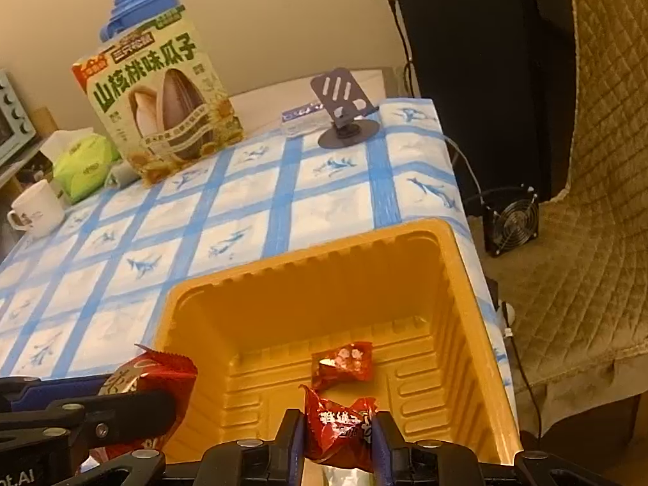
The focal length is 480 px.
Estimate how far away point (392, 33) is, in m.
1.183
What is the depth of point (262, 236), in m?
0.507
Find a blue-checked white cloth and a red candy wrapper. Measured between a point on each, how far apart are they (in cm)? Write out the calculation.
Blue-checked white cloth: at (70, 302), depth ≈ 54.4 cm
Red candy wrapper: at (347, 363), depth ≈ 32.4 cm
Offset across the image ≈ 35.0 cm
Depth offset = 54.4 − 32.4 = 22.0 cm
Straight-line distance = √(offset across the image² + depth offset²) = √(35.0² + 22.0²) = 41.3 cm
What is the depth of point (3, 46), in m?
1.158
